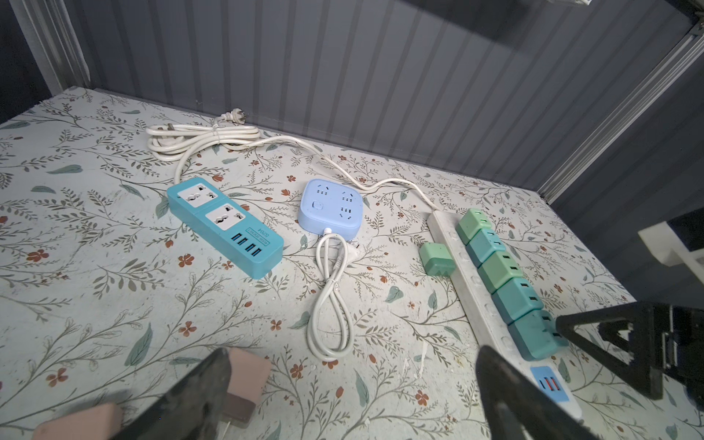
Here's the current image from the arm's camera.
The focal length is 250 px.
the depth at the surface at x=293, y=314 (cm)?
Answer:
28.4 cm
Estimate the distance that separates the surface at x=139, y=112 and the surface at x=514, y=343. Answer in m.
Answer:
0.693 m
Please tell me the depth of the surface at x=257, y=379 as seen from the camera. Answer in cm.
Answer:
21.1 cm
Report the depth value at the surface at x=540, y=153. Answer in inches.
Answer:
27.7 in
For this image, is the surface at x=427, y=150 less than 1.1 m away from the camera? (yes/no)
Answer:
yes
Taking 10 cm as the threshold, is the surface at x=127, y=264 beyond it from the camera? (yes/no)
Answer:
yes
